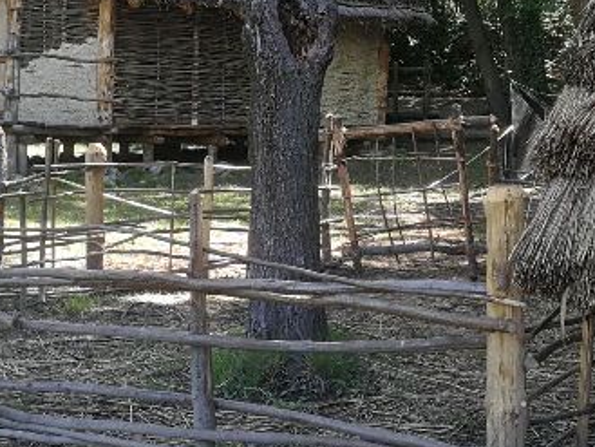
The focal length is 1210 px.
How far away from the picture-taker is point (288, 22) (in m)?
6.59

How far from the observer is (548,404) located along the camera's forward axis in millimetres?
6584

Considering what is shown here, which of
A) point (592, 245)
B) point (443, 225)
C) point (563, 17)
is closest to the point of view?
point (592, 245)

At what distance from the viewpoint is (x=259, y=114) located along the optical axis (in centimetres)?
670

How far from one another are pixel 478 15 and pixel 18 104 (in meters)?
7.81

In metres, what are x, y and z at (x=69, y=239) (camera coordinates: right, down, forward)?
(-1.61, 0.10, 8.91)

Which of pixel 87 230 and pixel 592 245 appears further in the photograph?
pixel 87 230

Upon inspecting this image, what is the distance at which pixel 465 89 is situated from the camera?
23383 millimetres

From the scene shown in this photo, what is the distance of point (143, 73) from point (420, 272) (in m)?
8.02

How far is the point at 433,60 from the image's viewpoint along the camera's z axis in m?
23.8

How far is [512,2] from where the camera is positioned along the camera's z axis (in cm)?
2134

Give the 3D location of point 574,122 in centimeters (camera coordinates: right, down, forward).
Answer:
(121, -44, 522)

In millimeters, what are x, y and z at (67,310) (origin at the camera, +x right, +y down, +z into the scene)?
(-1646, 612, 9088)

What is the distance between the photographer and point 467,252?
30.9 feet

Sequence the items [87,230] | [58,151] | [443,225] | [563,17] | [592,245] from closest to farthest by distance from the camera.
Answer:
[592,245], [87,230], [443,225], [58,151], [563,17]

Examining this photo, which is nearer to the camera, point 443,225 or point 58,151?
point 443,225

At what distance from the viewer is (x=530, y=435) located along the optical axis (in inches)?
231

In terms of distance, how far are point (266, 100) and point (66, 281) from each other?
171 cm

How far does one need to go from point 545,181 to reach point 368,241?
704cm

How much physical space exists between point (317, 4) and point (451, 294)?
7.47ft

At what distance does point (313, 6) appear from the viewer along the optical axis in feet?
21.5

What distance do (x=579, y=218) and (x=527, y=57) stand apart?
17350mm
